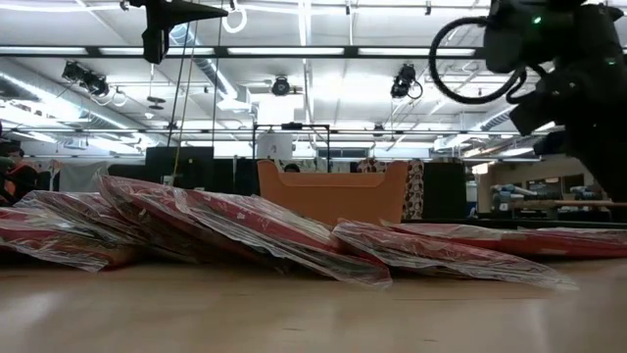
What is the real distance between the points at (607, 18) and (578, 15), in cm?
2.7
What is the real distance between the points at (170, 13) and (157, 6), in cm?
2.6
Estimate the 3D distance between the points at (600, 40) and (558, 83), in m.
0.076
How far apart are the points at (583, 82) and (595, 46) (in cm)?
4.5
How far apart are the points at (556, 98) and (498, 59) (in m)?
0.073
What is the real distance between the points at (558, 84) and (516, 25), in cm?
7.2
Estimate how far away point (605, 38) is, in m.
0.325
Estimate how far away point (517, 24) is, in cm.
31.7
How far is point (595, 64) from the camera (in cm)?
32.4
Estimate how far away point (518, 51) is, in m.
0.327
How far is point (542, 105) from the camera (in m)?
0.315
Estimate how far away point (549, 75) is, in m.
0.312
